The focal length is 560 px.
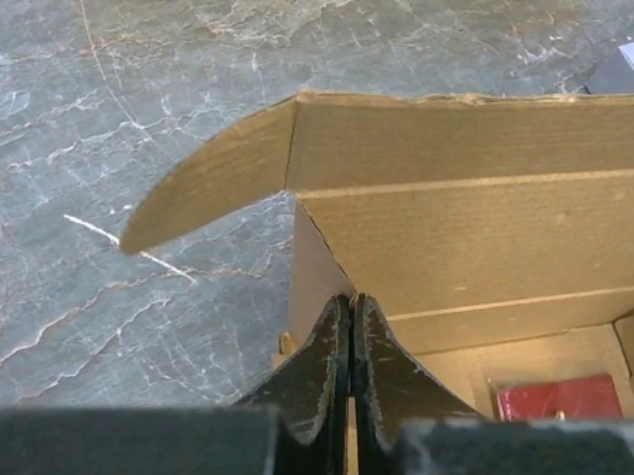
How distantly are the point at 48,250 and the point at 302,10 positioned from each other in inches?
7.62

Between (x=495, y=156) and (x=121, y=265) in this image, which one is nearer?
(x=495, y=156)

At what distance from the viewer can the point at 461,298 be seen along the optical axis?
0.21 meters

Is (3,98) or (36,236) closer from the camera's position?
(36,236)

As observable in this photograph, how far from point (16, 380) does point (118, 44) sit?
0.18 m

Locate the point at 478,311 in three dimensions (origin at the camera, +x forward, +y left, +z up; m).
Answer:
(0.220, -0.065, -0.030)

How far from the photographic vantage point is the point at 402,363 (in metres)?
0.10

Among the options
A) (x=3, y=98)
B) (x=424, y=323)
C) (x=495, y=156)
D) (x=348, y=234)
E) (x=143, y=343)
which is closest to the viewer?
(x=495, y=156)

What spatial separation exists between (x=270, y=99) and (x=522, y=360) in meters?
0.19

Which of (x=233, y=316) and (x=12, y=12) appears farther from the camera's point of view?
(x=12, y=12)

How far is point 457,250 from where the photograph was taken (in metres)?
0.17

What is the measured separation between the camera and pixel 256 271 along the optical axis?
10.66 inches

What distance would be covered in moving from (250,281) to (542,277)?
134mm

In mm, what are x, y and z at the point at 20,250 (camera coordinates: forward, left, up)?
(261, 133, -6)

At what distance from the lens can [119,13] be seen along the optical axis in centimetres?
31.4

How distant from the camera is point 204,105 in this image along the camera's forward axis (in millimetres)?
300

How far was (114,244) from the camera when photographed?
0.876 ft

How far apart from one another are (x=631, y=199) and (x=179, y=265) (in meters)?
0.19

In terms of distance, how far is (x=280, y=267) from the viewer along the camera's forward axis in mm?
273

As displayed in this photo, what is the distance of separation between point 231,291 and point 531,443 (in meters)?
0.24

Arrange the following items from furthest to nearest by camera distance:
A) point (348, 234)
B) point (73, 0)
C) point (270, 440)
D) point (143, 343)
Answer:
point (73, 0), point (143, 343), point (348, 234), point (270, 440)

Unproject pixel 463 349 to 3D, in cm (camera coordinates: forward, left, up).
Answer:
(26.2, -7.0, -5.4)

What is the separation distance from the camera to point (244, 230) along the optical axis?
10.93 inches
